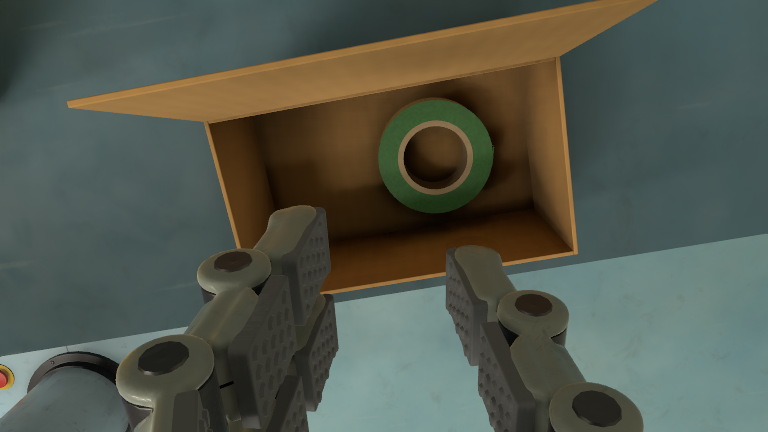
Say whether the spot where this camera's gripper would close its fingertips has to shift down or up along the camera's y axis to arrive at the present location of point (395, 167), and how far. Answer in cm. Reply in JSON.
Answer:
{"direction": "up", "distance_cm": 4.7}

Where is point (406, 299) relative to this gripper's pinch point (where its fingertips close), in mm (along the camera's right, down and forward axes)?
(46, 154, 1034)

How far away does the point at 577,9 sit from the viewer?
0.140m

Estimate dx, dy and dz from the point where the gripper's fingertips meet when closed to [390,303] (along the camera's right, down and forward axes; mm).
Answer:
(12, 163, 1038)

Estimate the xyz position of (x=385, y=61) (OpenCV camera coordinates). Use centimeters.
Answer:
(0.0, -4.5, 16.5)

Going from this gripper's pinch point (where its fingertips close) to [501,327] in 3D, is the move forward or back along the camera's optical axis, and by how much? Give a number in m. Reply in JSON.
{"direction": "back", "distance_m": 0.023}

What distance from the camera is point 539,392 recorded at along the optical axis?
0.099 meters

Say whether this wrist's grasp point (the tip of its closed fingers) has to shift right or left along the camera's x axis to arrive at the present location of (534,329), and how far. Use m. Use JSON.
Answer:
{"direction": "right", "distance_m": 0.029}

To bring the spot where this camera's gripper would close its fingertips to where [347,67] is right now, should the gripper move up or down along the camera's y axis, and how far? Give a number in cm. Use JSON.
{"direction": "up", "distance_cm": 6.3}

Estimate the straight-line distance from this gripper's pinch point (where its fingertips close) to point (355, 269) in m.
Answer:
0.145

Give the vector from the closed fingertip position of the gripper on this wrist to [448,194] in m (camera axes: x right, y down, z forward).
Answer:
(0.034, -0.032, 0.168)

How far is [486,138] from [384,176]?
0.192 feet

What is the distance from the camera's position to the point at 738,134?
32.1 cm

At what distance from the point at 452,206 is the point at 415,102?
0.061 metres

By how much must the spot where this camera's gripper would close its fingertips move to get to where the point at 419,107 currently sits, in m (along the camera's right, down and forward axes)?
(0.018, -0.078, 0.155)

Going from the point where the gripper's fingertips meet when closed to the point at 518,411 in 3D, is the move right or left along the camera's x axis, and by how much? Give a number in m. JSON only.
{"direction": "right", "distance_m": 0.022}

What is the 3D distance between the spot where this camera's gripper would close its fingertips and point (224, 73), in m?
0.071

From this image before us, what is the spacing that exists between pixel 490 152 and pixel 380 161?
0.196 feet

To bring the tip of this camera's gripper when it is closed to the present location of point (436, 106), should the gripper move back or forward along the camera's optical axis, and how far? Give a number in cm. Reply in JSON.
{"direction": "forward", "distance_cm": 15.5}

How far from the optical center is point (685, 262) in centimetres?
114.7
